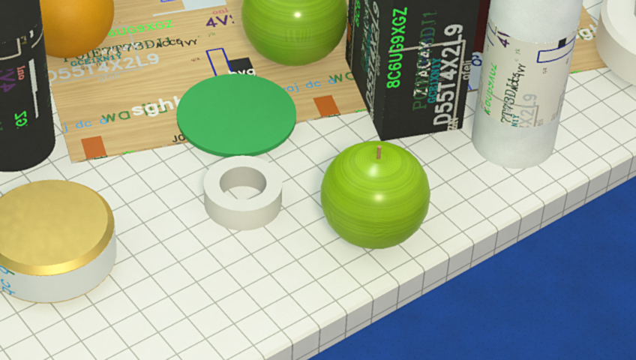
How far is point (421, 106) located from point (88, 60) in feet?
0.84

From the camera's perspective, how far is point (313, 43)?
1.11m

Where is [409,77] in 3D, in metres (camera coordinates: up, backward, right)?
(0.071, -1.063, 0.063)

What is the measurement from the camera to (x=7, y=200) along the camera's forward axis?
3.281 ft

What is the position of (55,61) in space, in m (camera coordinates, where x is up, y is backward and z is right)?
(0.088, -1.150, -0.196)

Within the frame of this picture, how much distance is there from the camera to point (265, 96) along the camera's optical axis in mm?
1125

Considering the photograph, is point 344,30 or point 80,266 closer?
point 80,266

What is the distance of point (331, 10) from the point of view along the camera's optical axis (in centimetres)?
111.5

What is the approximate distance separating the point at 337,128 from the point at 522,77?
0.15 m

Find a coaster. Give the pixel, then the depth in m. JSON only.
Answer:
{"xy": [236, 115], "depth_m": 1.109}

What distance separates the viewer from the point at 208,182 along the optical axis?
1.04m

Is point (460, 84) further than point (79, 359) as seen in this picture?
Yes

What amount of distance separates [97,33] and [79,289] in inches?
9.05

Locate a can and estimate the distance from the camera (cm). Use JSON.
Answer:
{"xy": [55, 241], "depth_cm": 97.6}

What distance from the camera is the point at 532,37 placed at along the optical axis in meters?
1.01

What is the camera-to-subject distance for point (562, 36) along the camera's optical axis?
101.0cm

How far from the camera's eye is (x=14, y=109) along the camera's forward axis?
1.03m

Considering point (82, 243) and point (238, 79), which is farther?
point (238, 79)

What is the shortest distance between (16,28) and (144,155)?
0.14 metres
